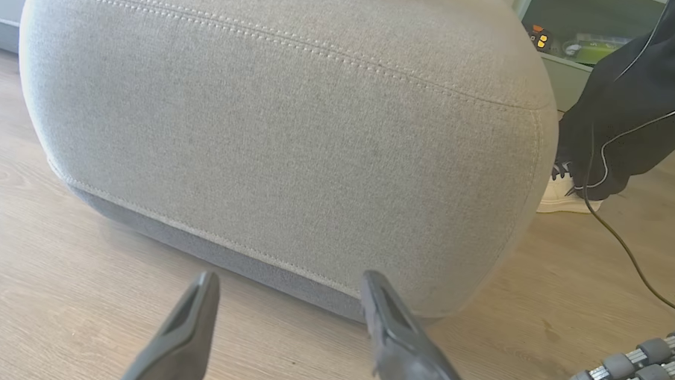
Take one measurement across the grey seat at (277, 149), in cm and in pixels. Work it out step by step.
True size: about 54.8 cm
Endpoints: (45, 149), (554, 149)
Apparent size = 554 - 45 = 509 px
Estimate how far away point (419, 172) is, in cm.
30.2
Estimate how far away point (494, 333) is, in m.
0.56
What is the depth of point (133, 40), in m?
0.34
